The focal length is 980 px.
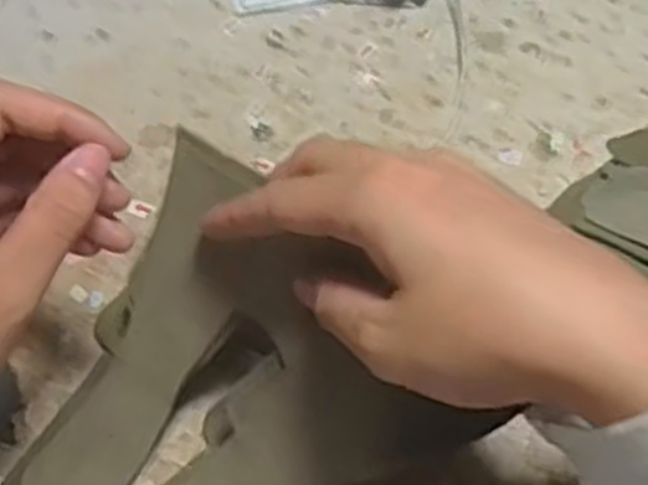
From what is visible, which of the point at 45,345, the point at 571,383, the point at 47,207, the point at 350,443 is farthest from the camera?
the point at 45,345

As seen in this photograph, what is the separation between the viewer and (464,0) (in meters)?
0.475

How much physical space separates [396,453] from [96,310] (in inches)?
6.12

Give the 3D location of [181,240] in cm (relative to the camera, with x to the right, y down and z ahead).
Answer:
(-5.1, -0.1, 35.0)

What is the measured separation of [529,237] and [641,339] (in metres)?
0.037

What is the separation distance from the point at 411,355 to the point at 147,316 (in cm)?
13.8

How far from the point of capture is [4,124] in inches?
11.30

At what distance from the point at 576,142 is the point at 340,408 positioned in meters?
0.188

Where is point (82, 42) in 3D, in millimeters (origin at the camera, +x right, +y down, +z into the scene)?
(-115, -96, 462)

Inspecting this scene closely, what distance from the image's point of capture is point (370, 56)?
0.460 metres

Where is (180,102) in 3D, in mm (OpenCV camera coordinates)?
(-65, -64, 441)

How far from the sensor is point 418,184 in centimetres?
26.5

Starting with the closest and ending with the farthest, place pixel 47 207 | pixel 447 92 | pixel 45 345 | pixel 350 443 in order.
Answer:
1. pixel 47 207
2. pixel 350 443
3. pixel 45 345
4. pixel 447 92

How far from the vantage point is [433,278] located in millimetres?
252

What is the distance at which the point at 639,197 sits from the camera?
1.240 feet

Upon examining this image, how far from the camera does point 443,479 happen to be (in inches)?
14.20

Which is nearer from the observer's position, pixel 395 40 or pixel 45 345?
pixel 45 345

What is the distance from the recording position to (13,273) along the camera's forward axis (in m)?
0.273

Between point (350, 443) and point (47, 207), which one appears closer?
point (47, 207)

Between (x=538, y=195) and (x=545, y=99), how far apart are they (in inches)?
2.01

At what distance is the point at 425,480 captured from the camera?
35.9 centimetres

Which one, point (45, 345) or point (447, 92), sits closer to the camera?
point (45, 345)

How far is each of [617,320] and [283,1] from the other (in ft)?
0.953
